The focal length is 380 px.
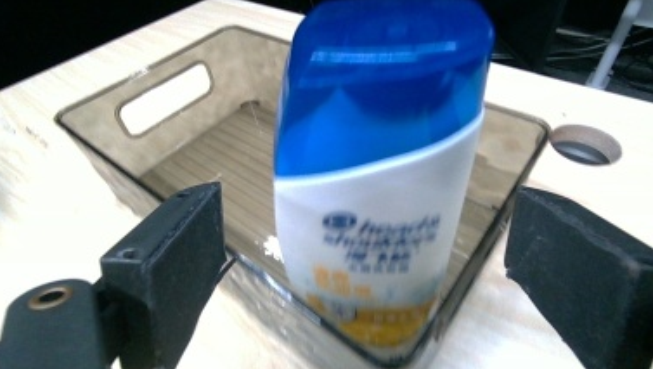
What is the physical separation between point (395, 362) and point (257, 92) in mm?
288

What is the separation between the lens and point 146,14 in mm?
883

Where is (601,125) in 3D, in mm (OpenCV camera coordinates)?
(220, -47, 296)

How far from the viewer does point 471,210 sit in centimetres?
25.3

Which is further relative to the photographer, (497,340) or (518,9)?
(518,9)

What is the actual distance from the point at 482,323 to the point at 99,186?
0.298 meters

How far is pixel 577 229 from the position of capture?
0.241ft

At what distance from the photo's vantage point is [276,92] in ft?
1.106

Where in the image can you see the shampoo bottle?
(383, 168)

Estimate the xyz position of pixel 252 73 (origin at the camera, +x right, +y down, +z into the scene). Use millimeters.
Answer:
(-68, -101, 340)

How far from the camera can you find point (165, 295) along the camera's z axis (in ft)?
0.222

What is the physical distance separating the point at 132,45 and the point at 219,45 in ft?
0.818

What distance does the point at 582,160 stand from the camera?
278mm

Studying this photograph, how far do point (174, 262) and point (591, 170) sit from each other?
296 mm

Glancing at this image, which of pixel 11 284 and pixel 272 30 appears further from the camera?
pixel 272 30

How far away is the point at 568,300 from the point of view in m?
0.076

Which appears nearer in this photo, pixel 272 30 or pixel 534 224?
pixel 534 224

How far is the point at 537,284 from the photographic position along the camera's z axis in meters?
0.086
